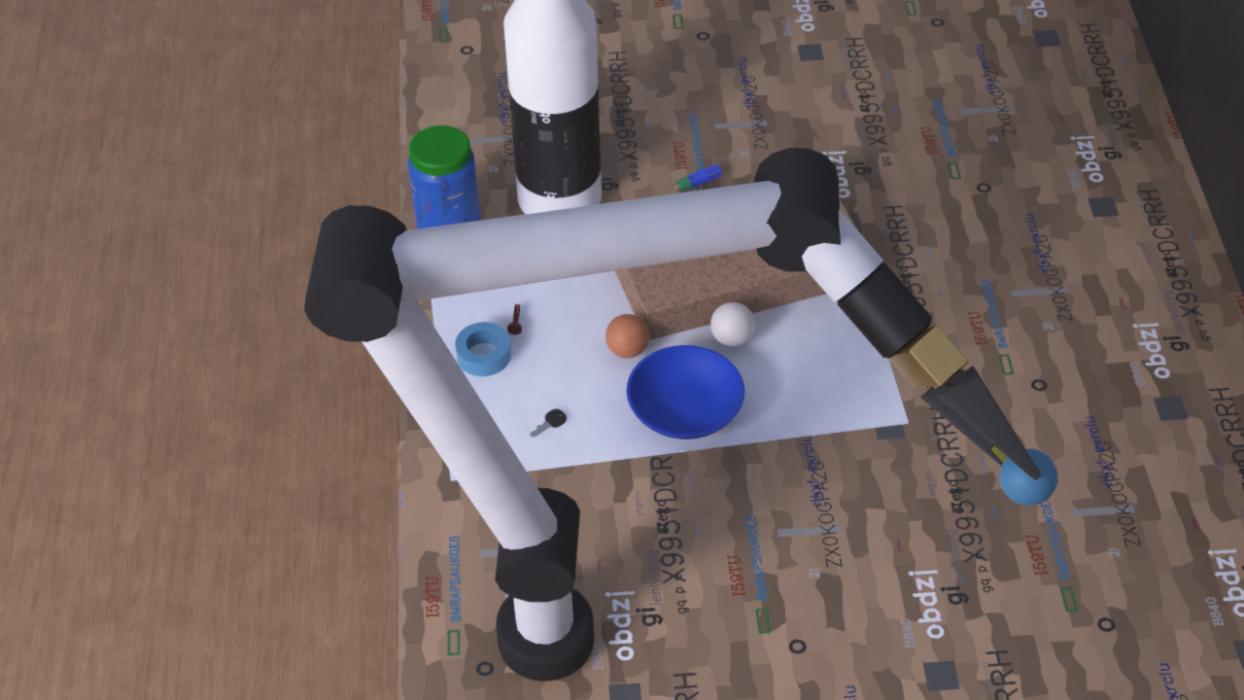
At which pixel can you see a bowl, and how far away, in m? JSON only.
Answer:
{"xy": [685, 392], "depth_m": 1.791}

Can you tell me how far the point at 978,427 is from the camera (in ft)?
4.51

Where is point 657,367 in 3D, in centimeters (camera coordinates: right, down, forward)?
(3.4, 1.7, 179.6)

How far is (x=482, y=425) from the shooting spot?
1.38 meters

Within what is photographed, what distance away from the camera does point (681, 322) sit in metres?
1.83

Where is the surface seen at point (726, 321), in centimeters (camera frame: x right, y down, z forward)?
(10.0, -2.7, 180.2)

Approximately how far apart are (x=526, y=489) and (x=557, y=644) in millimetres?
197

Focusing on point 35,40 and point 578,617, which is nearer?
point 578,617

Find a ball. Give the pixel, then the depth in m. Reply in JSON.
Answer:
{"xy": [1025, 484], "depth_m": 1.388}

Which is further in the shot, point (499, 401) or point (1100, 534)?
point (499, 401)

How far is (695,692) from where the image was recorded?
158.5 centimetres

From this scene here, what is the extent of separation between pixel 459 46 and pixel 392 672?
0.94 m

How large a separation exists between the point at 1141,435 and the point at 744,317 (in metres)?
0.39

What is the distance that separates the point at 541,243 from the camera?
4.261ft

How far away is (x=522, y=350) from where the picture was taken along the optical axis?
1833 millimetres

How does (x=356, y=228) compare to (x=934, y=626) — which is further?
(x=934, y=626)

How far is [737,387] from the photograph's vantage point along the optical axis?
177.1 centimetres

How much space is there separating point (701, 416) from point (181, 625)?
1184 millimetres

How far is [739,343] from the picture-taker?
1814 millimetres
